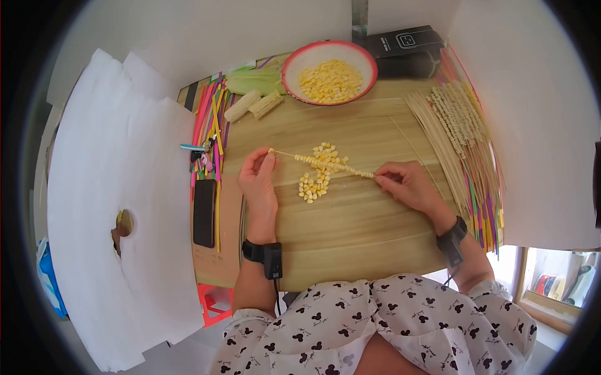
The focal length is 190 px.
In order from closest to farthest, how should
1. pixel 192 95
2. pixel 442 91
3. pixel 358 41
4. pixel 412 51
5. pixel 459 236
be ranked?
pixel 459 236
pixel 412 51
pixel 442 91
pixel 358 41
pixel 192 95

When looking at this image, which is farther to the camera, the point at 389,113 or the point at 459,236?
the point at 389,113

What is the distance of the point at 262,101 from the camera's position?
0.400 metres

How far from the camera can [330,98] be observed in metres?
0.392

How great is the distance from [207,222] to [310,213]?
24.1 cm

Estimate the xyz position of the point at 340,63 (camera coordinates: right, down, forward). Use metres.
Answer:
(0.061, -0.305, 0.407)

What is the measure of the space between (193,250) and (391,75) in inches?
26.07

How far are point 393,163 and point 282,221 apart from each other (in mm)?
242

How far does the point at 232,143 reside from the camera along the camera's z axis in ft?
1.401

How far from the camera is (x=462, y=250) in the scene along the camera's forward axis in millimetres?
255

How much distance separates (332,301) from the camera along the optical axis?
25.0cm

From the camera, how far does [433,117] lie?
362 mm

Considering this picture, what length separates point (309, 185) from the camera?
0.381 meters

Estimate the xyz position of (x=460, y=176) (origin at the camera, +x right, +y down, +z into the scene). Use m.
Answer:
(0.323, -0.020, 0.338)

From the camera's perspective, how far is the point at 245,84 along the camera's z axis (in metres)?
0.423

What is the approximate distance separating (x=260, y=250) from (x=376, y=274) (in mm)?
224

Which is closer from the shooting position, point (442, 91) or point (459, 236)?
point (459, 236)

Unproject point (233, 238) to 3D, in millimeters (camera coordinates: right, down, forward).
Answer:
(-178, 114, 377)

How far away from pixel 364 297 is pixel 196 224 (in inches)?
15.76

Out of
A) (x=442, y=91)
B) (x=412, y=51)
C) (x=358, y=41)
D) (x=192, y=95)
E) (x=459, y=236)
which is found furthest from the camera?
(x=192, y=95)

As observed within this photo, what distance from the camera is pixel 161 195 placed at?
324 mm

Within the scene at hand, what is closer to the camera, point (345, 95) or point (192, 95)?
point (345, 95)

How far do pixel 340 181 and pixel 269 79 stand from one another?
0.314m
